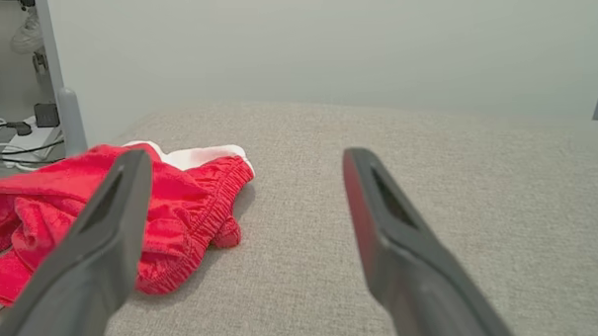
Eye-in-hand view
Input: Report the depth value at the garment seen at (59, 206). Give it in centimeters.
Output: 29.6 cm.
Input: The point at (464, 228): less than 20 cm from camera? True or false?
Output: False.
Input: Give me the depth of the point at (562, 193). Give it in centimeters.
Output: 38.7 cm.
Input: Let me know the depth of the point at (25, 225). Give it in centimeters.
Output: 28.7 cm.
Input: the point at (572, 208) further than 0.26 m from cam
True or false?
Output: True.
